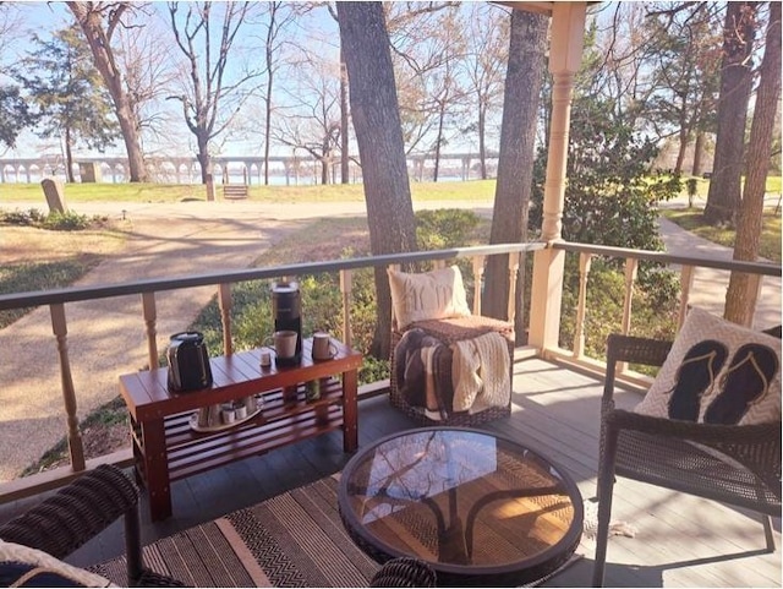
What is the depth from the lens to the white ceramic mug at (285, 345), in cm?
213.7
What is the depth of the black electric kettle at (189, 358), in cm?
188.5
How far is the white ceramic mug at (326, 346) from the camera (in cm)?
222.9
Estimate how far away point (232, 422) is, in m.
2.01
